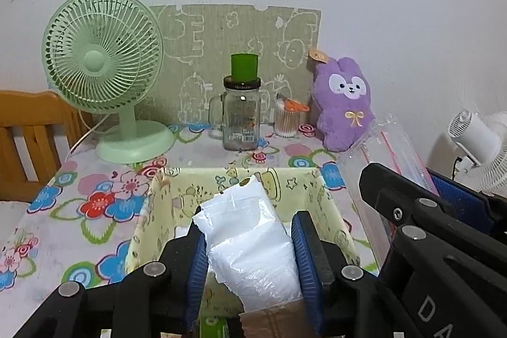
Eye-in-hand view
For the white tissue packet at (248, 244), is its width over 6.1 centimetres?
No
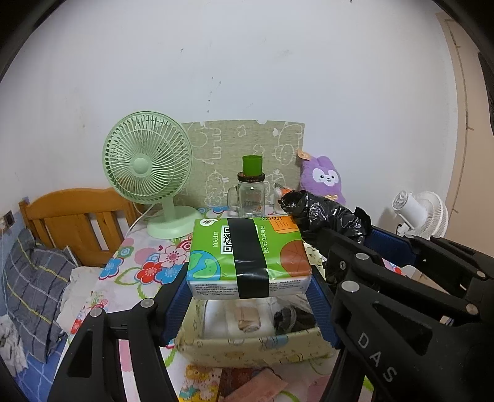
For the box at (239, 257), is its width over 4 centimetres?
Yes
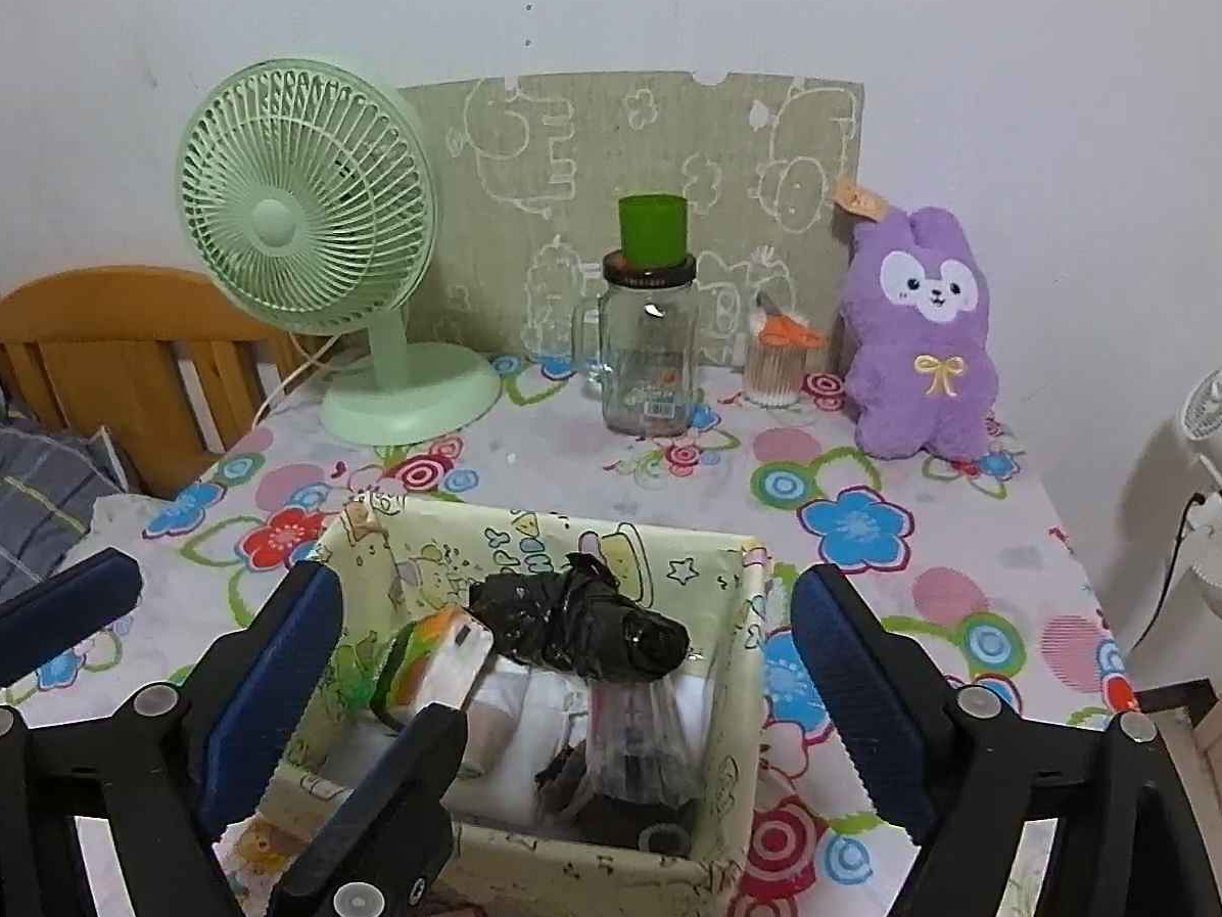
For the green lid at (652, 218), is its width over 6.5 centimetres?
No
